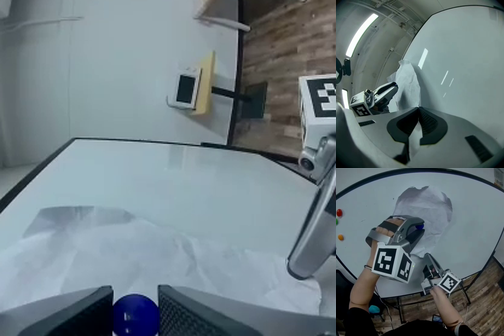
[request] What's the z-distance of the spot at <222, 222> from the camera, in cm? Answer in JSON.
[reply] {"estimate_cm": 27.2}
[request] distance camera the spot at <217, 69>
Use cm. Answer in JSON.
[reply] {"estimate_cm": 222.2}
[request] Pick the farther one: the spot at <7, 253> or the spot at <6, 57>. Answer in JSON.
[reply] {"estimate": "spot at <6, 57>"}
[request] What's nearer the camera in this picture, the spot at <161, 213> or the spot at <136, 76>? Answer in JSON.
[reply] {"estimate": "spot at <161, 213>"}
